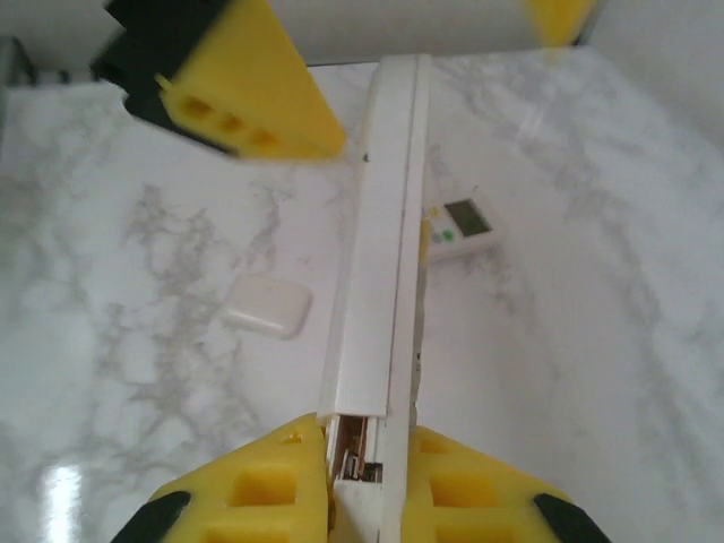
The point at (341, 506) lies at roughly 6.2 cm from the camera.
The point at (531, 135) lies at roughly 47.3 cm from the camera.
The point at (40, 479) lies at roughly 22.9 cm from the camera.
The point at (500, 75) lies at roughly 54.6 cm from the camera.
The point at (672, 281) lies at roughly 36.8 cm from the camera.
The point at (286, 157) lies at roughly 14.9 cm from the camera.
